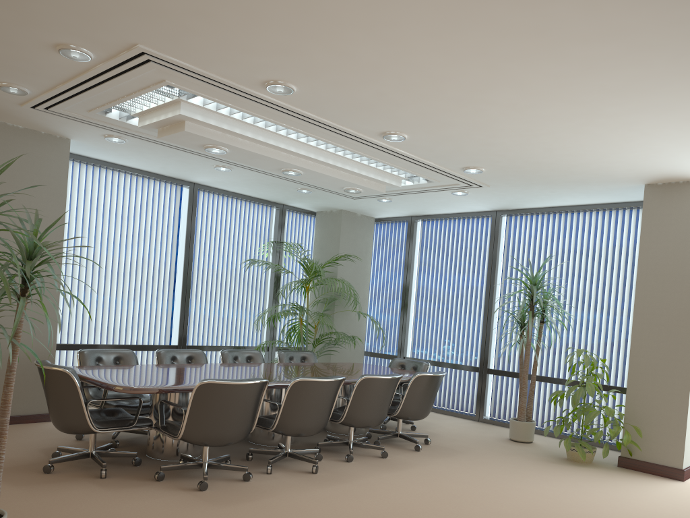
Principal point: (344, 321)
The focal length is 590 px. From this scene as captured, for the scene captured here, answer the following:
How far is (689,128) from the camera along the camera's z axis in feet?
14.9

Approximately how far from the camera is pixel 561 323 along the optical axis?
7.87 metres

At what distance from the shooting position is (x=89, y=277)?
738 cm

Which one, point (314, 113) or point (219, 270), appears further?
point (219, 270)

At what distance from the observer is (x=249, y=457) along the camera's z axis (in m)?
5.44

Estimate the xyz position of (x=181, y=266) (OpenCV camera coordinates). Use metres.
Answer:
(-2.27, -0.78, 8.24)

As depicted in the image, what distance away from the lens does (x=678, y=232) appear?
6107 mm

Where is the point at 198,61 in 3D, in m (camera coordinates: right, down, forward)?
(-0.99, -1.76, 4.01)

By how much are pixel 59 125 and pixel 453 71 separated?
4.06 meters

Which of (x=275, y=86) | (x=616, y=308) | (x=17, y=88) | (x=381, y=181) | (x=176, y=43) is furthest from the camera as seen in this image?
(x=616, y=308)

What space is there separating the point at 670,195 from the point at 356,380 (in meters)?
3.79

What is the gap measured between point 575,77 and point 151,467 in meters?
4.34

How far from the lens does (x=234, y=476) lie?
4934mm

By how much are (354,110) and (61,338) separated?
4.65m

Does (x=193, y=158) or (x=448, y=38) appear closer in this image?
(x=448, y=38)

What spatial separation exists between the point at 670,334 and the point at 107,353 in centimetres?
578

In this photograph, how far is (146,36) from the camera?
12.1 ft

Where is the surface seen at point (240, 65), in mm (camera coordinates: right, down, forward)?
(-705, -1736, 4026)

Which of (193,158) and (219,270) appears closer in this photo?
(193,158)

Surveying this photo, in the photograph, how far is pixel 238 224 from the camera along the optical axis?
8.94m

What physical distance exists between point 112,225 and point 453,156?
14.3 ft

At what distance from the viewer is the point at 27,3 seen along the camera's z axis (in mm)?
3383

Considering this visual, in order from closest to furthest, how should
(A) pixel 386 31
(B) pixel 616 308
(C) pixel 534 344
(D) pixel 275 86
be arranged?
(A) pixel 386 31 → (D) pixel 275 86 → (B) pixel 616 308 → (C) pixel 534 344
